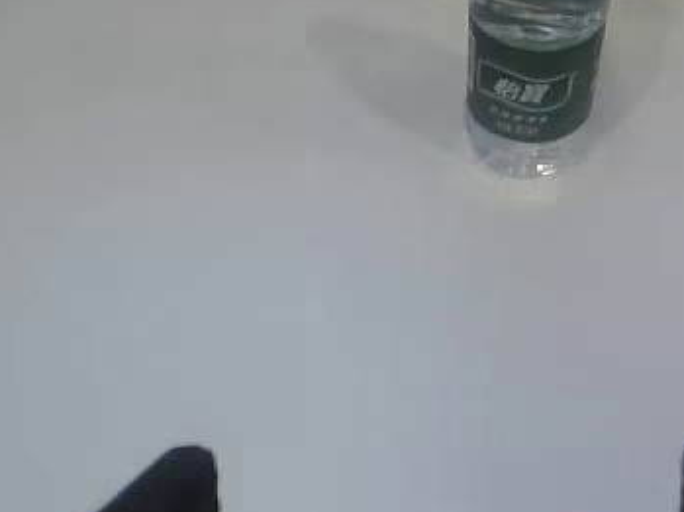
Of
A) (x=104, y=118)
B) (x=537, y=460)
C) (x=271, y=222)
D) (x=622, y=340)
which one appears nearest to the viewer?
(x=537, y=460)

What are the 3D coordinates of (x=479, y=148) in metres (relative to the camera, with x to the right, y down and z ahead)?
(0.065, -0.051, 0.452)

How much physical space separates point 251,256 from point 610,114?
0.195 m

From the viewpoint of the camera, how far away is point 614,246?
426 millimetres

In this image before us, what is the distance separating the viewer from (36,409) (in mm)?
395

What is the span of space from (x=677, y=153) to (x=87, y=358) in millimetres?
287

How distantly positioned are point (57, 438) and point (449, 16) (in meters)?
0.304

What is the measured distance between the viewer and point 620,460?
36.2cm

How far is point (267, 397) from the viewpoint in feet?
1.280

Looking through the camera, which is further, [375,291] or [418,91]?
[418,91]

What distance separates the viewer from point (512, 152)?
43.9 centimetres

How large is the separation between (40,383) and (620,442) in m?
0.232

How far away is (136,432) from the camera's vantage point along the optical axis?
0.385m

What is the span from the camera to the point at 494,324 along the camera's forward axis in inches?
15.90

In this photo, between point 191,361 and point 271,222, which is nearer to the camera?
point 191,361

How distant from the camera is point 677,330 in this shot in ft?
1.299

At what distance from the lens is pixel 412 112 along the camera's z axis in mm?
488

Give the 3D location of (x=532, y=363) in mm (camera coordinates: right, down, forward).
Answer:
(78, 44, 391)

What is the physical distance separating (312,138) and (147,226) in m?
0.091

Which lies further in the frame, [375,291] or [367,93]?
[367,93]

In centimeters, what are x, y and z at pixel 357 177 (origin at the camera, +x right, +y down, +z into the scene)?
(0.8, -3.8, 46.3)

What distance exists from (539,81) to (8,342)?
9.72 inches

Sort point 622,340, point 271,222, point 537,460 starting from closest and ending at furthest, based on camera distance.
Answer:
1. point 537,460
2. point 622,340
3. point 271,222
